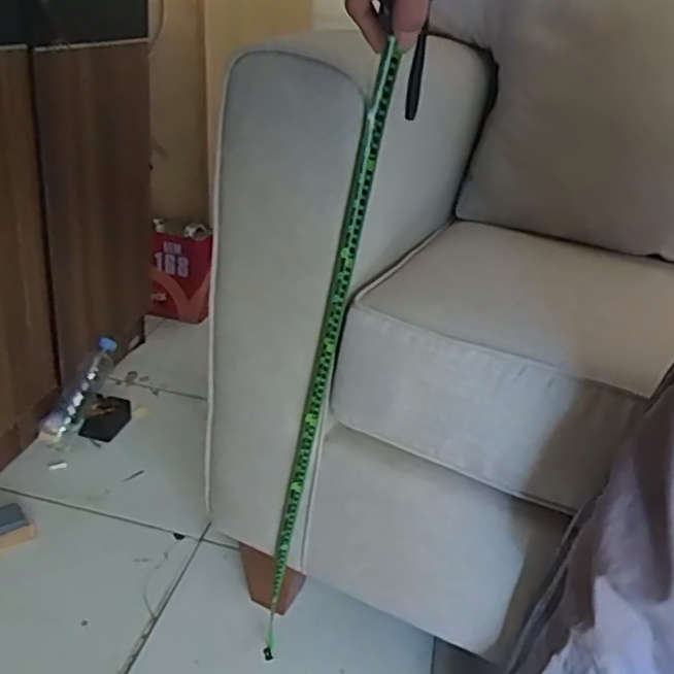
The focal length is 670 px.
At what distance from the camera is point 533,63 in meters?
0.842

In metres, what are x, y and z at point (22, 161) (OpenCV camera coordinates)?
(-0.508, -0.283, 1.081)

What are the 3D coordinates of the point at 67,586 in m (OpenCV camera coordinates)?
(-0.398, 0.369, 0.992)

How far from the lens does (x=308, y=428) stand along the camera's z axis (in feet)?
2.505

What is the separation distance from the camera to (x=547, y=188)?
91.0 cm

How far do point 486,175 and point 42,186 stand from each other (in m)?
0.764

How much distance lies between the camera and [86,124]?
1242 millimetres

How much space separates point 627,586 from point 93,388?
3.378 ft

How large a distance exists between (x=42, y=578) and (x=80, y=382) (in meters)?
0.373

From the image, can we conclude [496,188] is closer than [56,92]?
Yes

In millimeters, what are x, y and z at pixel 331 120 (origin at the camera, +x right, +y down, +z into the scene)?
(-5, -204, 631)

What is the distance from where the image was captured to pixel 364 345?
69.2 cm

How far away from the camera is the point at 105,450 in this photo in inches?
49.63

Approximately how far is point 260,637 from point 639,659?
22.79 inches

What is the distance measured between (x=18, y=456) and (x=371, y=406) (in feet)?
2.674

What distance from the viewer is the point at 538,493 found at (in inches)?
26.21

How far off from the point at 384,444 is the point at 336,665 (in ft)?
1.241

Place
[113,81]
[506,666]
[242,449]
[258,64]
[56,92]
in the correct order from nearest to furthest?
[258,64] < [506,666] < [242,449] < [56,92] < [113,81]

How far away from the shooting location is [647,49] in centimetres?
81.1

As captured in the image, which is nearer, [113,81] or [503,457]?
[503,457]

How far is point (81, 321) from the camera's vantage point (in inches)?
58.07

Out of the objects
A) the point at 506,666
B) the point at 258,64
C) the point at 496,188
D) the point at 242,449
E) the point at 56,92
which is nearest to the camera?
the point at 258,64

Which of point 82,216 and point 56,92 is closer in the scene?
point 56,92
